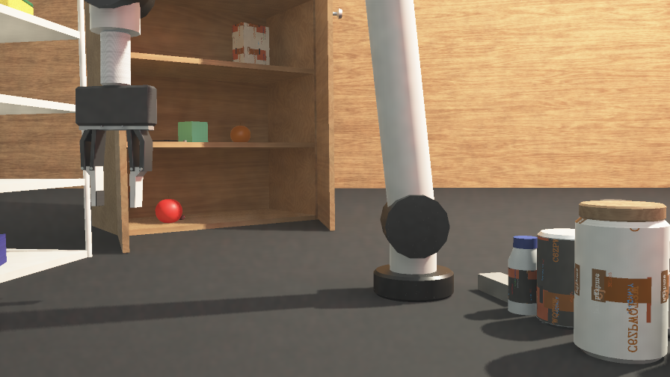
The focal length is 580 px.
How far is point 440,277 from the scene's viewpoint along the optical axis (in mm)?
815

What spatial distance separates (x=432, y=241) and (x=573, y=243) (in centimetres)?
20.1

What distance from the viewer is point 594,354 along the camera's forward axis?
0.578 metres

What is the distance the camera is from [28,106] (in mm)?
1048

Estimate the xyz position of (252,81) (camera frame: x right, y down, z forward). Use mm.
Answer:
(-286, -372, 2019)

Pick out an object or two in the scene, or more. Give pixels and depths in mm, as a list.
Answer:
- jar (621, 280): 557 mm
- bottle (523, 276): 738 mm

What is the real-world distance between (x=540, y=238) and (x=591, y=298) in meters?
0.131

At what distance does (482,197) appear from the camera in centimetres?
276.8

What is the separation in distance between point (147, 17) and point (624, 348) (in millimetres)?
1706

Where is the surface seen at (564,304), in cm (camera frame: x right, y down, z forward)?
(26.5, 13.4, 67.3)

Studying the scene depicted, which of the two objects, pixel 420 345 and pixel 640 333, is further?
pixel 420 345

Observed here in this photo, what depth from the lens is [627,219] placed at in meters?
0.556

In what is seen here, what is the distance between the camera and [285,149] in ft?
6.639

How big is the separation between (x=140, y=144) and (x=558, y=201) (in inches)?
81.96

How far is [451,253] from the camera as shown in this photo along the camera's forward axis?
1.213 meters

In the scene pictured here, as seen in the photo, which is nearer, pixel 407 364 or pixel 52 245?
pixel 407 364

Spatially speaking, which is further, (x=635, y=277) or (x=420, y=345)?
(x=420, y=345)

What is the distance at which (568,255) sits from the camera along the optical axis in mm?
668
